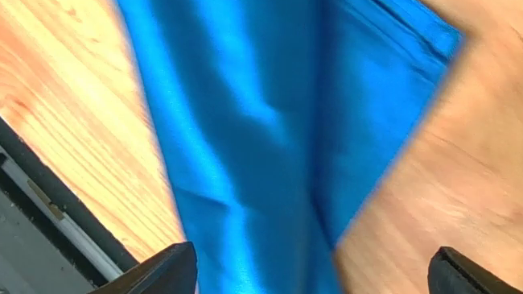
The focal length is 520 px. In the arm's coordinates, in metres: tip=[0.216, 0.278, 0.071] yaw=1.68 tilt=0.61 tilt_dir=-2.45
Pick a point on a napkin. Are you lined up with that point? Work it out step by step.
Napkin: at (250, 150)
Spot straight below the gripper: (364, 188)
Gap right in the picture ≈ -0.028 m
Gap up in the picture ≈ 0.023 m
Picture right, in the arm's axes = (cos(yaw), sin(yaw)) = (cos(1.68), sin(1.68)) = (-0.109, 0.994)
Picture up, in the arm's axes = (-sin(yaw), cos(yaw)) = (-0.994, -0.109)
Move = gap right × picture right + gap up × picture up = -0.028 × (-0.109, 0.994) + 0.023 × (-0.994, -0.109) = (-0.020, -0.030) m
Target = tip + move = (0.216, 0.278) + (-0.020, -0.030) = (0.196, 0.248) m
Length of the move = √((-0.020)² + (-0.030)²) = 0.036 m
Lined up (within 0.02 m)? 0.036 ≥ 0.02, so no
